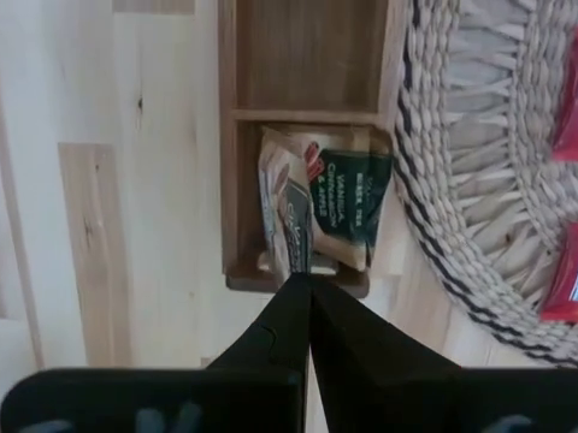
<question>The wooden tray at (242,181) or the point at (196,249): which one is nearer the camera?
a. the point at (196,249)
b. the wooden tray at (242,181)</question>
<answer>b</answer>
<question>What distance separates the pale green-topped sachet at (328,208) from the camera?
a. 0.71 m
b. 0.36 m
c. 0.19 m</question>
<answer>c</answer>
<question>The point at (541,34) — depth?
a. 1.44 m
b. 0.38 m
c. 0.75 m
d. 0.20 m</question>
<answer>d</answer>
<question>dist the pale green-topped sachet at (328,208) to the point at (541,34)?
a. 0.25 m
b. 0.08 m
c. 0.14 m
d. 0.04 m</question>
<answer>c</answer>
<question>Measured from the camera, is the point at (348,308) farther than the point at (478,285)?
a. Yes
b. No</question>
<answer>b</answer>
